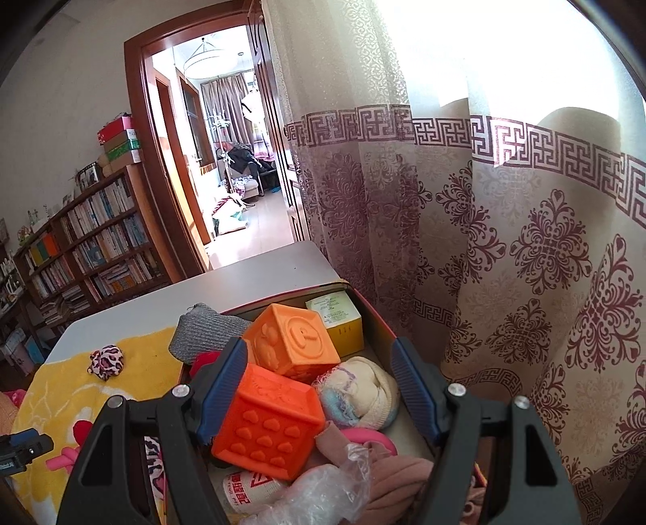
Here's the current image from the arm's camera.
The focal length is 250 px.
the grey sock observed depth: 0.186 m
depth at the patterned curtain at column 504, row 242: 0.215 m
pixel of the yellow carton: column 339, row 318
